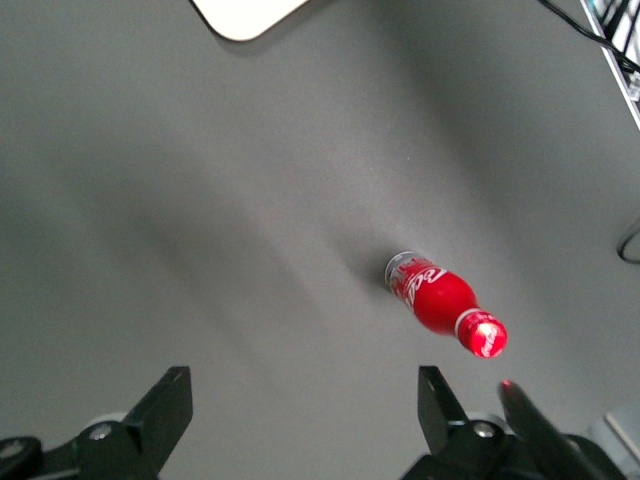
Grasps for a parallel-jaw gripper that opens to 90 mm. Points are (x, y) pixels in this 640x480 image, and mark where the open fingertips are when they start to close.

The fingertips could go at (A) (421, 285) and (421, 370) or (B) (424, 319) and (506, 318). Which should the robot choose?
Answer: B

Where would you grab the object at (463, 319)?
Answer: [[444, 350], [487, 293]]

